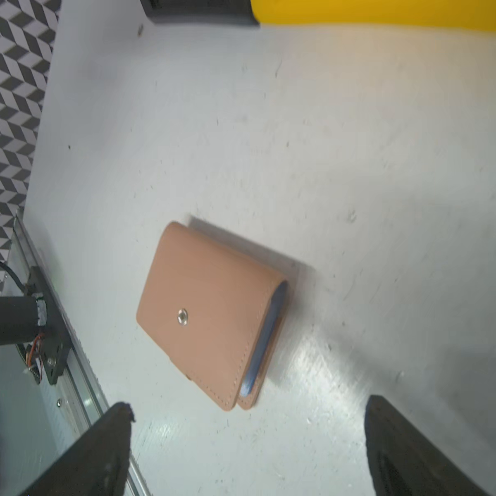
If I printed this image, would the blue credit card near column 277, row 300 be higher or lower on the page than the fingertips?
higher
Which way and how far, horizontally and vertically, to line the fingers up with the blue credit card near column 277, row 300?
2.9 cm to the right, 0.4 cm up
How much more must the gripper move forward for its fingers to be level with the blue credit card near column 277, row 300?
approx. 5.8 cm
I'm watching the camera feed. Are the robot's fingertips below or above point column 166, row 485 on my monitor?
above
